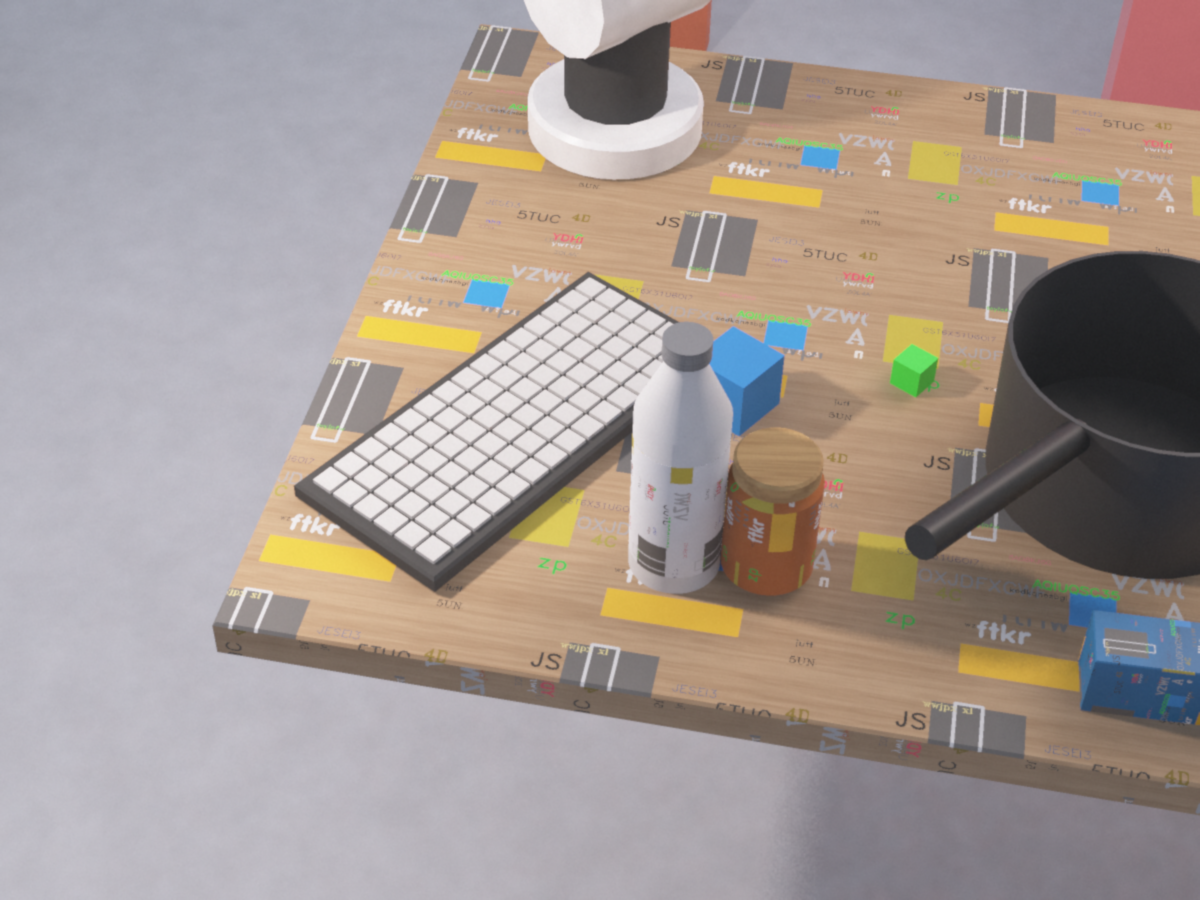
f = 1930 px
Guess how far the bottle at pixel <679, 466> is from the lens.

Estimated at 1.16 metres.

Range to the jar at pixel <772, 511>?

About 1.18 metres from the camera.

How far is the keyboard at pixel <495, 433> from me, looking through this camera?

Close to 1.32 metres.

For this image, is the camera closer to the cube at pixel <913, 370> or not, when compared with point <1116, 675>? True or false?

false

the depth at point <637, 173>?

1.55 metres, roughly.

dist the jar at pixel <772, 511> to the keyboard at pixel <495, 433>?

Around 0.23 metres, point to point.

